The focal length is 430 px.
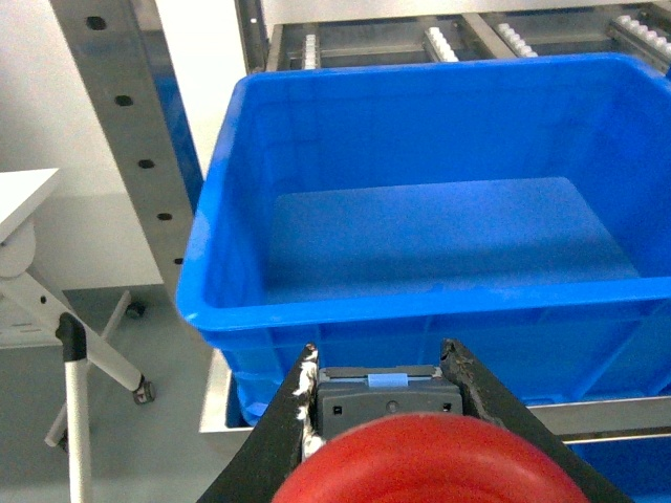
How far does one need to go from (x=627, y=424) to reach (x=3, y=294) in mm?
956

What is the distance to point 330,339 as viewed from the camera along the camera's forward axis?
0.245 m

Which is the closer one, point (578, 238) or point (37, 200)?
point (578, 238)

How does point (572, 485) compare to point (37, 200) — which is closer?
point (572, 485)

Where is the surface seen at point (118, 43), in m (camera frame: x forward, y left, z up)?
(0.278, 0.150, 0.147)

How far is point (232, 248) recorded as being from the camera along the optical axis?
0.324 m

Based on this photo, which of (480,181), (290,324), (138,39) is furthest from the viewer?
(480,181)

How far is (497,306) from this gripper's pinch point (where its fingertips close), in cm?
14.5

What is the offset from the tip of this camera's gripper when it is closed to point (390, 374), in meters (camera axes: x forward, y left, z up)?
(-0.015, 0.000, 0.000)

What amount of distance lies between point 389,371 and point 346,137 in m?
0.431

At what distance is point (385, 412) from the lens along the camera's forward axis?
81 millimetres

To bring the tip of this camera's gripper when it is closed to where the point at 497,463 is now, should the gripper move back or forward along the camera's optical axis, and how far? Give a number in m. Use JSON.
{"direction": "back", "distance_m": 0.028}

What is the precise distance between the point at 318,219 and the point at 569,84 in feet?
1.038

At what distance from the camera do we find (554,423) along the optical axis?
0.347 meters

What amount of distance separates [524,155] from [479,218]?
102 millimetres

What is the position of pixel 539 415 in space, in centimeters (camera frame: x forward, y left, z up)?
(33.5, -15.4, -12.0)

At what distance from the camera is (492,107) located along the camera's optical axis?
1.544 ft

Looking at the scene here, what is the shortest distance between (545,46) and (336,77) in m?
0.797

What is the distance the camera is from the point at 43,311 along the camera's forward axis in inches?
33.28

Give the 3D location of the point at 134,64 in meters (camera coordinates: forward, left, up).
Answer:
(0.286, 0.144, 0.137)

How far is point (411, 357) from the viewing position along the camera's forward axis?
267mm

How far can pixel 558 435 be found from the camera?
0.366 meters

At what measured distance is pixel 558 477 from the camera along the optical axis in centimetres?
6.2

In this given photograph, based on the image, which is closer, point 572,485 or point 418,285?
point 572,485

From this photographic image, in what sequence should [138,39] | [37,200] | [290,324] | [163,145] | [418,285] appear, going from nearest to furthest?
[290,324] < [138,39] < [163,145] < [418,285] < [37,200]

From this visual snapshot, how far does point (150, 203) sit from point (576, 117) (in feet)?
1.528

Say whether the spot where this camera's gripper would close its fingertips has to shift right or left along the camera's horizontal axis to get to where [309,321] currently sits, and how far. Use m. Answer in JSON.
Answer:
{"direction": "left", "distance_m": 0.028}
